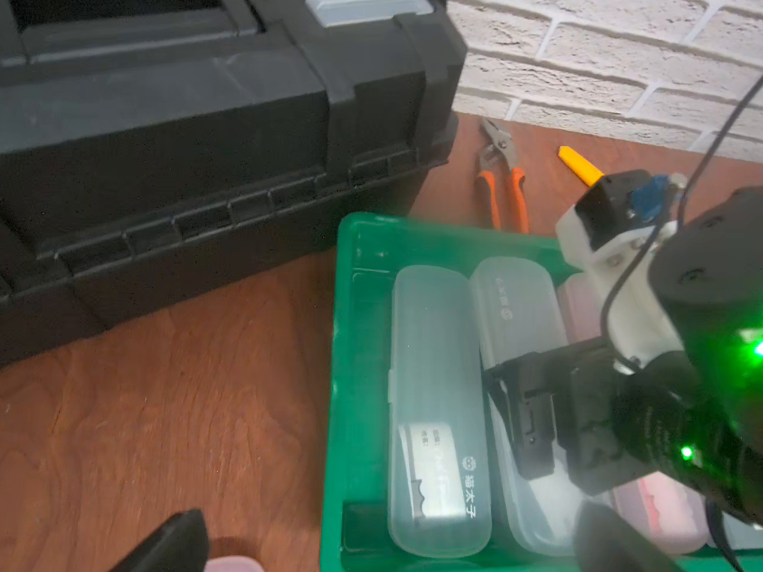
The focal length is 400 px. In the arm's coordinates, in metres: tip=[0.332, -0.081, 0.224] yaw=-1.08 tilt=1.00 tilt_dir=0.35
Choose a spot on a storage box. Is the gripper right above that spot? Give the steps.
Storage box: pixel (365, 568)
Going straight down, the gripper lands at: (336, 531)
Offset right in the image ≈ 0.021 m
Offset up in the image ≈ -0.018 m
Image right, in the arm's axes = (cos(yaw), sin(yaw)) = (cos(-1.08), sin(-1.08)) = (0.471, -0.882)
Image up, in the arm's axes = (-sin(yaw), cos(yaw)) = (0.882, 0.471)
Move = offset right · image right + offset up · image up = 0.021 · (0.471, -0.882) + (-0.018) · (0.882, 0.471) = (-0.006, -0.027) m
Goal = tip + move = (0.332, -0.081) + (-0.006, -0.027) = (0.326, -0.108) m
Length of the move = √((-0.006)² + (-0.027)²) = 0.028 m
Lined up (within 0.02 m)? 0.028 ≥ 0.02, so no
